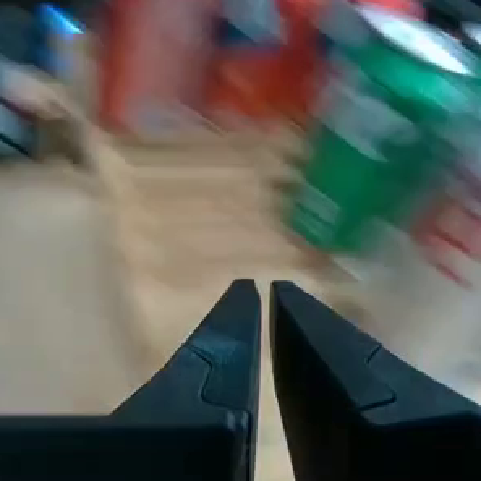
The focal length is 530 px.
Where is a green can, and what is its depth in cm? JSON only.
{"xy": [395, 107], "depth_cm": 23.9}
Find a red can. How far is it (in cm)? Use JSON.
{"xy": [269, 54], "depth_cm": 33.4}
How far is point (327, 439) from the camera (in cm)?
6.8
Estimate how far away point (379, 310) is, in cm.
23.9
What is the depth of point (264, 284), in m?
0.27
